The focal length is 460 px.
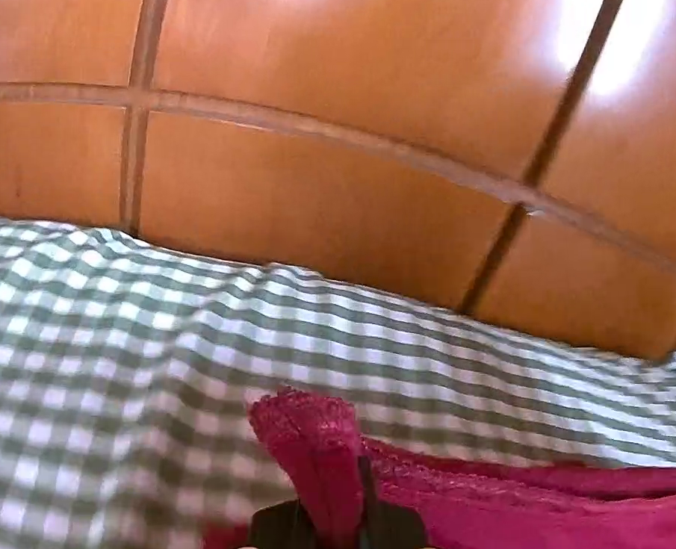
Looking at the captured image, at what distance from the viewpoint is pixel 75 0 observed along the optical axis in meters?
0.318

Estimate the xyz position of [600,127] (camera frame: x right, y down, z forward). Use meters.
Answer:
(0.263, -0.162, 0.403)

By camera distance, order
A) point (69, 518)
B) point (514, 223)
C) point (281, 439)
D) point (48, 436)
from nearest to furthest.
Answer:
point (281, 439), point (69, 518), point (48, 436), point (514, 223)

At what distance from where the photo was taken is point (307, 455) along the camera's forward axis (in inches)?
3.79

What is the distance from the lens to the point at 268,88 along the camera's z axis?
0.385m

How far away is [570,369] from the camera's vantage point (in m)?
0.434

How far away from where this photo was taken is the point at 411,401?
32.9 centimetres

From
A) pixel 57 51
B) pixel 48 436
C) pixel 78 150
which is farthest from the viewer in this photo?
pixel 78 150

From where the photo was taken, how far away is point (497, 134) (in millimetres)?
414

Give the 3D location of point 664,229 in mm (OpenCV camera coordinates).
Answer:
(395, -74, 464)

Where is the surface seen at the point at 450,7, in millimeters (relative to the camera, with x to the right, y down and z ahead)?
(96, -237, 348)

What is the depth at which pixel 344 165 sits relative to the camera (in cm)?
42.9

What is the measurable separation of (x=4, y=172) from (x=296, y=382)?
387 mm

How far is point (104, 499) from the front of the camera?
20.3 cm

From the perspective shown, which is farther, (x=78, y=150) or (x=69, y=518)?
(x=78, y=150)

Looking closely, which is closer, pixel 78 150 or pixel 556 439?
pixel 556 439

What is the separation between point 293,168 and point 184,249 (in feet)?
0.464

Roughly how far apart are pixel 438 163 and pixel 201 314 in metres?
0.258

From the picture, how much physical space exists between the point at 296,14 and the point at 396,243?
0.248 metres

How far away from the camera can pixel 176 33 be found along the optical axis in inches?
13.81

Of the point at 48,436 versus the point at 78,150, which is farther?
the point at 78,150

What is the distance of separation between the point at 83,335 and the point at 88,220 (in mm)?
189

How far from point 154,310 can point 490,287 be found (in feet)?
1.170
